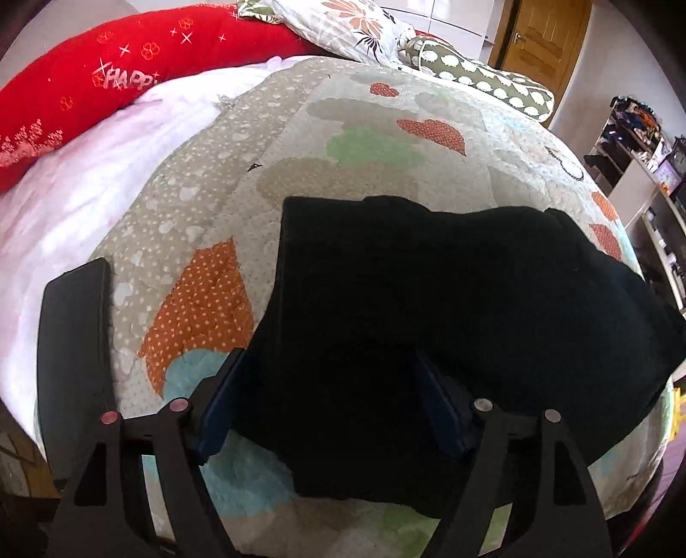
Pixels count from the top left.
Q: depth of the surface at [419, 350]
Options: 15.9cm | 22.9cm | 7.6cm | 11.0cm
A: 11.0cm
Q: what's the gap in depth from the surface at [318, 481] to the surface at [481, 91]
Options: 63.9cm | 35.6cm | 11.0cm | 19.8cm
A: 35.6cm
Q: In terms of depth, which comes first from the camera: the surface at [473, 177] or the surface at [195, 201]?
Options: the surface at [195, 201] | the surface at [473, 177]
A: the surface at [195, 201]
